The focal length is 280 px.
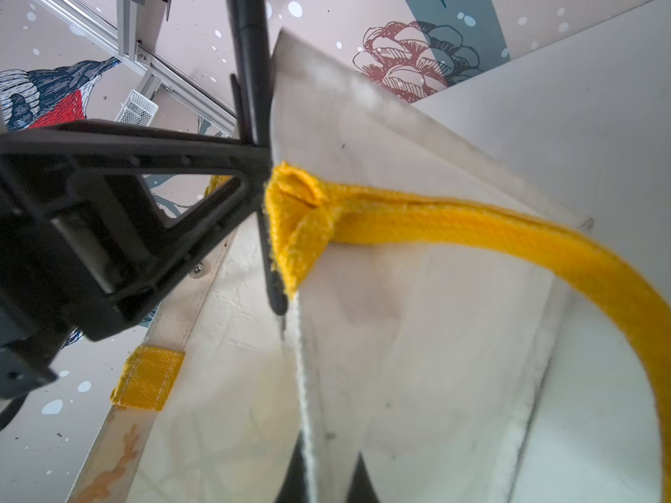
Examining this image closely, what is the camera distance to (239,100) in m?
0.088

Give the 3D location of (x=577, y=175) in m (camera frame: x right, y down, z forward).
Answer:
(0.207, -0.061, 0.252)

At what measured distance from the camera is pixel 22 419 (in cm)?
56.2

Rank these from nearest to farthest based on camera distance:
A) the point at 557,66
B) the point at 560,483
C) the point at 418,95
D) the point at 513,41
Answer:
the point at 560,483
the point at 557,66
the point at 513,41
the point at 418,95

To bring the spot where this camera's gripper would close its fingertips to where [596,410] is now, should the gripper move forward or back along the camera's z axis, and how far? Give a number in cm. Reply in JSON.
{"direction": "forward", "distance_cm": 9.5}

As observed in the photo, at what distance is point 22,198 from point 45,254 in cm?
1.5

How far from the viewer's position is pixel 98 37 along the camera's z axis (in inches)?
23.92

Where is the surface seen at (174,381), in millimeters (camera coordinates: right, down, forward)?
(-121, 90, 205)

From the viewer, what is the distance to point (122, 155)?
78mm

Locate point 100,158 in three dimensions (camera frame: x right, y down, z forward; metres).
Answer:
(-0.066, -0.024, 0.076)

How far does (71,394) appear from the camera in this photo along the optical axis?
60.7cm

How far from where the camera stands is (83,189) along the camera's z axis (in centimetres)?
7.5

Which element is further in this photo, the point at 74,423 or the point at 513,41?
the point at 74,423

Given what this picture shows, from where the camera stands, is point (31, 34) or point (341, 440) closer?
point (341, 440)

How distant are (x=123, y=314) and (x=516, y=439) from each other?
0.833 feet

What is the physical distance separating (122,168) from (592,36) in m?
0.419

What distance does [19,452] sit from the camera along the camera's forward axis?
0.562m

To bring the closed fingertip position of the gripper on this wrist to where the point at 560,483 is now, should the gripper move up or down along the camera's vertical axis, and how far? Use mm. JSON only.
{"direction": "down", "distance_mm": 89}

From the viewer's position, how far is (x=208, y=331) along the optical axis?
0.715ft

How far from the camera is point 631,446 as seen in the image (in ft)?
0.575

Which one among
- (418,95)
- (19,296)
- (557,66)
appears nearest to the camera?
(19,296)

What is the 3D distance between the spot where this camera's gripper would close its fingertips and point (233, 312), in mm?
150

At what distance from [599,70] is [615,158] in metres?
0.097

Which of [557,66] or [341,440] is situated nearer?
[341,440]

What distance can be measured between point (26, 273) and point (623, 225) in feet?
1.079

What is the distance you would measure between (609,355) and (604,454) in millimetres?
56

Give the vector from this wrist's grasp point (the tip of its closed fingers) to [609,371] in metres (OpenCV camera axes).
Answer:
(0.182, 0.023, 0.097)
